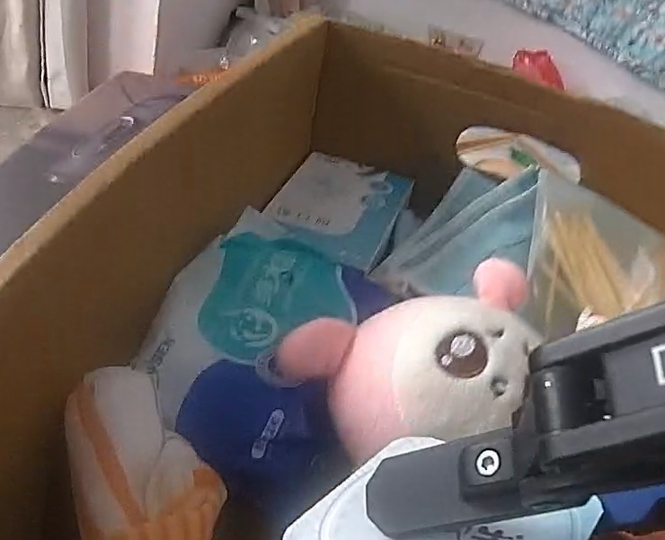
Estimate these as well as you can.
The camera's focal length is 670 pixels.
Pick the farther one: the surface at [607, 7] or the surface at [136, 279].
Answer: The surface at [607, 7].
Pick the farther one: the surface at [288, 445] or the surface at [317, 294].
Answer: The surface at [317, 294].
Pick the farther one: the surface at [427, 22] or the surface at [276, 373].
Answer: The surface at [427, 22].
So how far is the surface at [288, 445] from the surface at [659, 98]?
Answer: Roughly 1765 mm.
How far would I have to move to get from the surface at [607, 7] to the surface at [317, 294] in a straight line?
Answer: Roughly 1631 mm.
